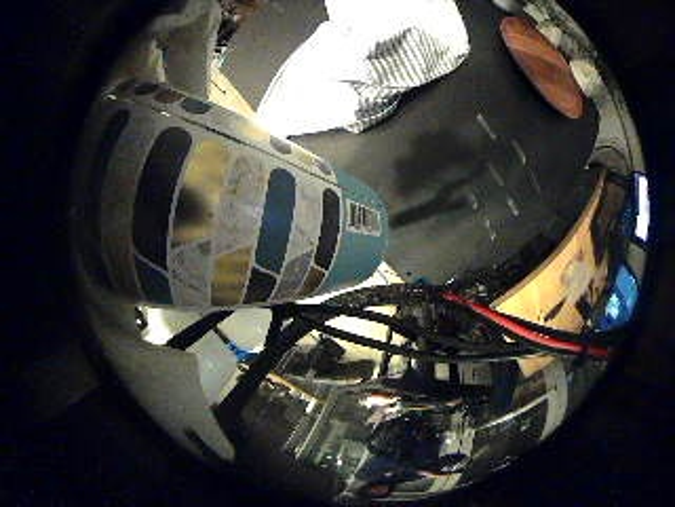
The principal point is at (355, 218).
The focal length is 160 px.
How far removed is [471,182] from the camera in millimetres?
248

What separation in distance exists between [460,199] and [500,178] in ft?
0.301

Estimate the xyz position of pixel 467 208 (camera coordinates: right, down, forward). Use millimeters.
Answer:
(199, -11, 262)

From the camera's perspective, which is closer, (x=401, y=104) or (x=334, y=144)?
(x=401, y=104)

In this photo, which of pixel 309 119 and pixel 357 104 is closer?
pixel 357 104

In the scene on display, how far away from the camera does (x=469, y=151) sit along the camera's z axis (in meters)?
0.236

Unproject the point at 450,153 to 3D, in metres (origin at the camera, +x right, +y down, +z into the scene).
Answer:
(0.159, -0.107, 0.247)

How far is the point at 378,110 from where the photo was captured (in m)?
0.232

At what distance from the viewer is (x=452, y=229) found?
11.00 inches

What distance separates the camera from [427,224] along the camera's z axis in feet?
0.955

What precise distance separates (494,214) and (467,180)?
0.089 m

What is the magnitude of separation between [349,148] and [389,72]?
0.153 metres

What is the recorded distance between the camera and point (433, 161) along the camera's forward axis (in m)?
0.259

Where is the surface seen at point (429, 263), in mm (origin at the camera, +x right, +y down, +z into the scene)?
(144, 102, 309)

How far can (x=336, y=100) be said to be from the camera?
243 millimetres

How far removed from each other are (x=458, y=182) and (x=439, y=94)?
16.5 centimetres

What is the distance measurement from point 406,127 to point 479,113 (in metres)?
0.144

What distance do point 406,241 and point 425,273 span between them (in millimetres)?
87

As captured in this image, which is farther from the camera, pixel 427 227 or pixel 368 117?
pixel 427 227

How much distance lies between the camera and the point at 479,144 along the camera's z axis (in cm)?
22.6

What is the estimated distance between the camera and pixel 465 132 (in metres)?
0.229
